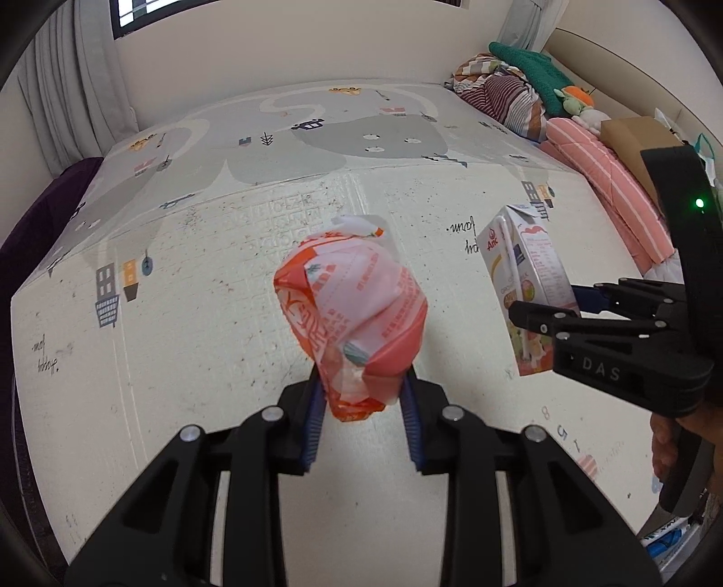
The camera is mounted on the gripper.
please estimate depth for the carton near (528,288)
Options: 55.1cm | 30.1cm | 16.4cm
16.4cm
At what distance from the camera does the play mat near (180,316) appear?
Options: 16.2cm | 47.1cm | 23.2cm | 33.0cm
33.0cm
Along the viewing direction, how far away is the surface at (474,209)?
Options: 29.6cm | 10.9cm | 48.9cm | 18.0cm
48.9cm
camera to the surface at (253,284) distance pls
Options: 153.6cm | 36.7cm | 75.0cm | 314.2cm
36.7cm
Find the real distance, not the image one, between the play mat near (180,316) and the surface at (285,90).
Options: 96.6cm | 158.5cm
96.6cm
